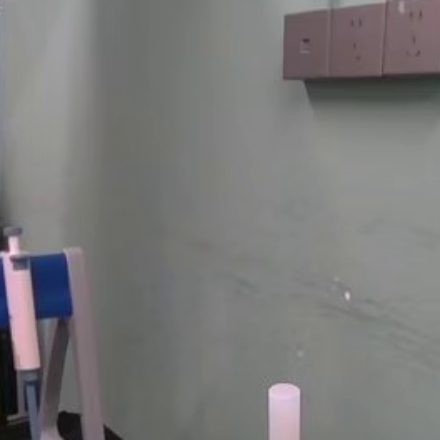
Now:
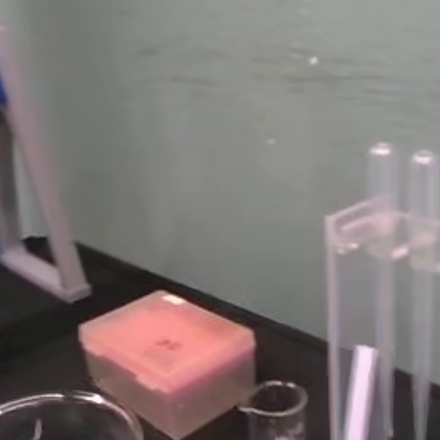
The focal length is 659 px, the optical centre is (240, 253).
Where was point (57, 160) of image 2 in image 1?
[98, 313]
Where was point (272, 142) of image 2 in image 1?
[300, 355]
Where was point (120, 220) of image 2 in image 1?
[147, 383]
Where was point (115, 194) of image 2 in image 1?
[147, 358]
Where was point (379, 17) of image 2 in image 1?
[409, 276]
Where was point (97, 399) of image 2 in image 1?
out of view
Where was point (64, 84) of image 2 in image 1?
[117, 249]
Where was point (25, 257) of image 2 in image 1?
out of view
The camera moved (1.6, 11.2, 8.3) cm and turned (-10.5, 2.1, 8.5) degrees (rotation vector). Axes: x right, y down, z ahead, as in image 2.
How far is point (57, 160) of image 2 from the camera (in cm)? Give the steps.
In image 1: (98, 313)
Lens distortion: small
Without the rotation = (98, 313) rotated by (10.5, -2.1, -8.5) degrees = (75, 215)
Disparity in y = 215 - 160 = 55 px
Pixels from centre = 215 - 253 = -38 px
Depth = (focal length × move down - pixels from centre × move ahead) / disparity = (659 × 11.2 - (-38) × 8.3) / 55 = (7380.8 - (-315.4)) / 55 = 7696.2 / 55 = 139.9 cm
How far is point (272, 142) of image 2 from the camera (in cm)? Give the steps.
In image 1: (300, 355)
Lens distortion: small
Without the rotation = (300, 355) rotated by (10.5, -2.1, -8.5) degrees = (281, 226)
Disparity in y = 226 - 142 = 84 px
Pixels from centre = 226 - 253 = -27 px
Depth = (focal length × move down - pixels from centre × move ahead) / disparity = (659 × 11.2 - (-27) × 8.3) / 84 = (7380.8 - (-224.1)) / 84 = 7604.9 / 84 = 90.5 cm
